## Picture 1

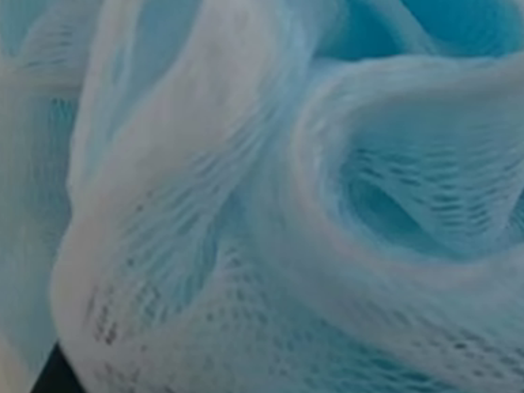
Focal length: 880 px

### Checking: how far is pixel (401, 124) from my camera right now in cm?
7.7

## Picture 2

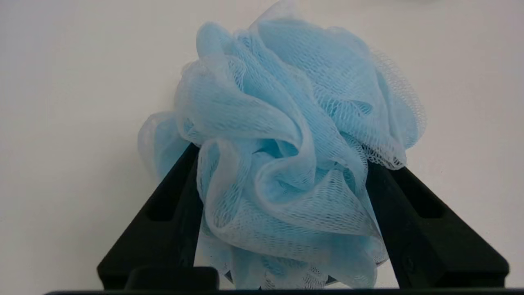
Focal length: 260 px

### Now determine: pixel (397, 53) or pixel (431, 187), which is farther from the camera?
pixel (397, 53)

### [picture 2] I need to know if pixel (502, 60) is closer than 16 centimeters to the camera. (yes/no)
No

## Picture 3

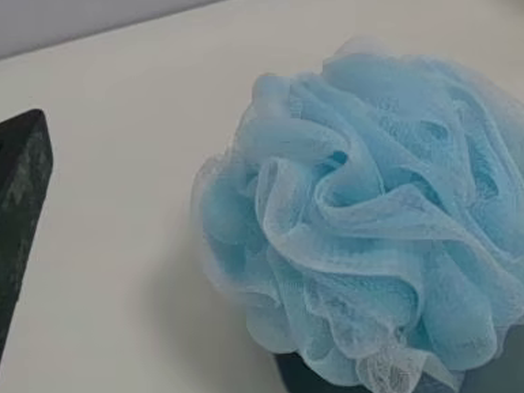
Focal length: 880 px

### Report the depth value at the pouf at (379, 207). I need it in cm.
27.8

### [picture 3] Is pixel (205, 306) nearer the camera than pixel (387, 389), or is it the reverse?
pixel (387, 389)

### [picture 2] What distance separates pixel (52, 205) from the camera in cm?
22.1

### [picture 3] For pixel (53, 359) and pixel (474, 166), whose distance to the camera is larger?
pixel (53, 359)

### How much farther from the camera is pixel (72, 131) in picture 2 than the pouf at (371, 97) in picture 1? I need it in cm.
16.4

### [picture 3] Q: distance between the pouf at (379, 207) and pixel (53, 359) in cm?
19.5

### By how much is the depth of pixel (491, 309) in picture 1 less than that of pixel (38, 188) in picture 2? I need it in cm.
15.2

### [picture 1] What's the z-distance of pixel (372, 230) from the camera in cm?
8.0

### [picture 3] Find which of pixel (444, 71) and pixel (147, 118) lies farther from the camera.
pixel (147, 118)

